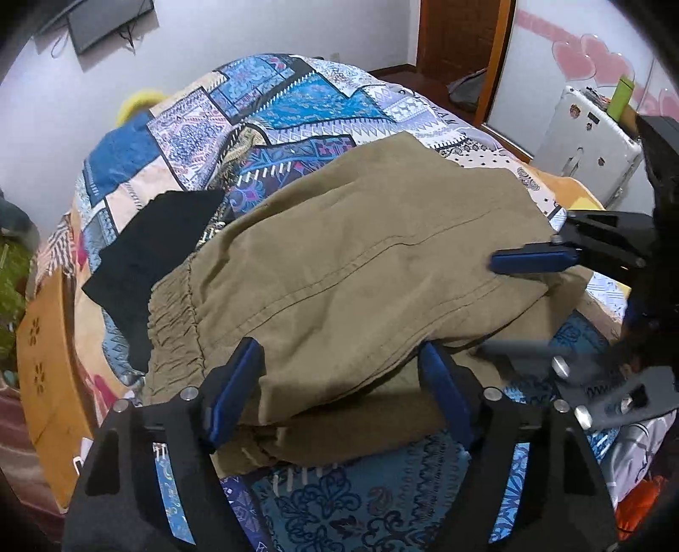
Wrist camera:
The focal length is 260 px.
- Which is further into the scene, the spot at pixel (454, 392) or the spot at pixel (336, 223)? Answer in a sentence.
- The spot at pixel (336, 223) is farther.
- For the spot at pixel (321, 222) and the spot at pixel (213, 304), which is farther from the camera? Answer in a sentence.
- The spot at pixel (321, 222) is further.
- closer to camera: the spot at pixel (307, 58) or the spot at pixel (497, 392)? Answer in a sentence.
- The spot at pixel (497, 392) sits closer.
